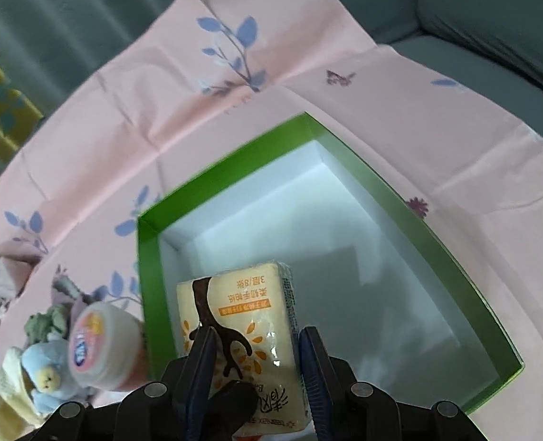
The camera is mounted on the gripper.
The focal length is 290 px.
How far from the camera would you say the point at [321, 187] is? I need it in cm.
30.7 cm
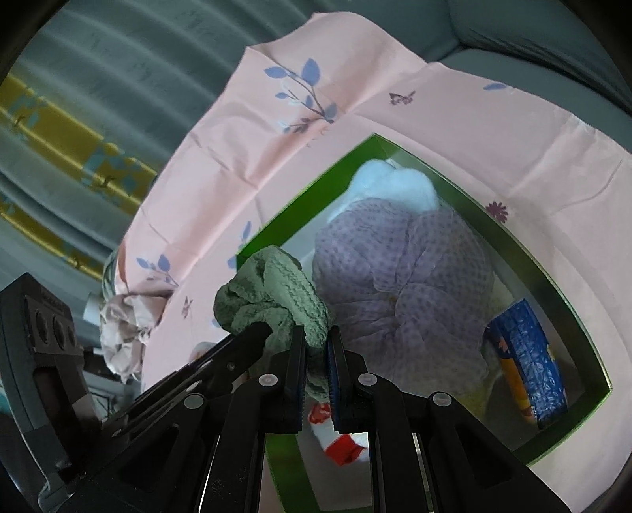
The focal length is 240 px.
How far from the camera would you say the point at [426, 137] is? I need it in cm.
26.5 cm
